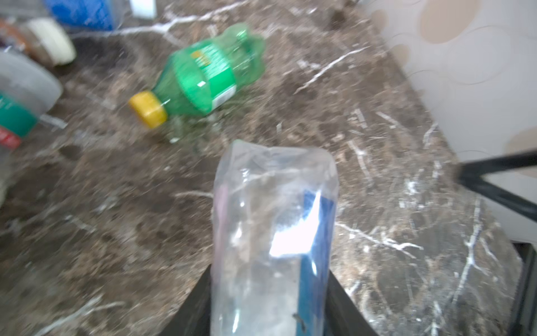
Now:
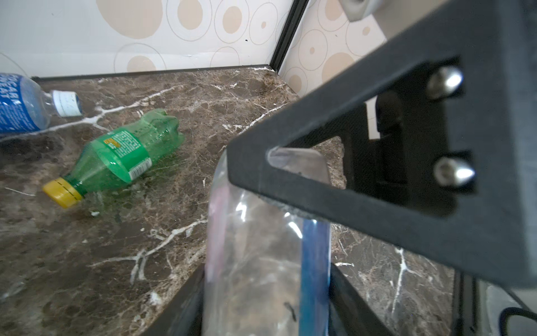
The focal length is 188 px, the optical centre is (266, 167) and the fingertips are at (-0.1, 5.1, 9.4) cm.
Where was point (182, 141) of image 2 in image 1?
[262, 72]
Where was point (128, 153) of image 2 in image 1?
[216, 75]
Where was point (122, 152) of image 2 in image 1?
[211, 71]
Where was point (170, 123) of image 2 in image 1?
[256, 44]
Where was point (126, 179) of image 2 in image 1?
[209, 106]
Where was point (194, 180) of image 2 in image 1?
[269, 122]
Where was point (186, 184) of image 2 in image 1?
[262, 125]
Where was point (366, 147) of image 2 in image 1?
out of view
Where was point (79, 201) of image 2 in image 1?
[164, 122]
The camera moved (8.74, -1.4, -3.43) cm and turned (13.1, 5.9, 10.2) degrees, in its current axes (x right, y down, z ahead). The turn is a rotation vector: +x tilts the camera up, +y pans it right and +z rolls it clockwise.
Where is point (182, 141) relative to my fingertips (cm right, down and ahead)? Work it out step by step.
Same point in image 1: (262, 72)
Lens distortion: small
Corrected for the turn = (262, 72) rotated by (-13.1, -5.9, -10.2) degrees = (232, 124)
Disparity in x = 232 - 182 = 50 px
Pixels from centre = 232 - 266 = -34 px
Depth = (focal length · move right - pixels from centre · move ahead) / disparity = (188 · 8.74 - (-34) · (-3.43)) / 50 = (1643.12 - 116.62) / 50 = 1526.5 / 50 = 30.5 cm
Right of the camera ≈ -13.5 cm
Down from the camera ≈ -4.0 cm
Offset = (right, down, depth) - fingertips = (-13.5, -4.0, 30.5) - (-0.1, 5.1, 9.4) = (-13.4, -9.1, 21.1) cm
Is that point where the fingertips would close? no
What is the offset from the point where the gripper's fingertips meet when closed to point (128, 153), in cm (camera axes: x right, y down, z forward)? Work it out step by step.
Same point in image 1: (216, 75)
Lens distortion: small
Corrected for the turn = (216, 75) rotated by (-13.1, -5.9, -10.2) degrees = (188, 132)
Disparity in x = 188 - 128 = 60 px
Pixels from centre = 188 - 266 = -78 px
Depth = (focal length · move right - pixels from centre · move ahead) / disparity = (188 · 8.74 - (-78) · (-3.43)) / 60 = (1643.12 - 267.54) / 60 = 1375.58 / 60 = 22.9 cm
Right of the camera = (x - centre x) · depth / focal length = (128 - 266) · 22.9 / 188 = -16.8 cm
Down from the camera = (y - centre y) · depth / focal length = (153 - 167) · 22.9 / 188 = -1.7 cm
Offset = (right, down, depth) - fingertips = (-16.8, -1.7, 22.9) - (-0.1, 5.1, 9.4) = (-16.7, -6.8, 13.5) cm
Is that point where the fingertips would close? no
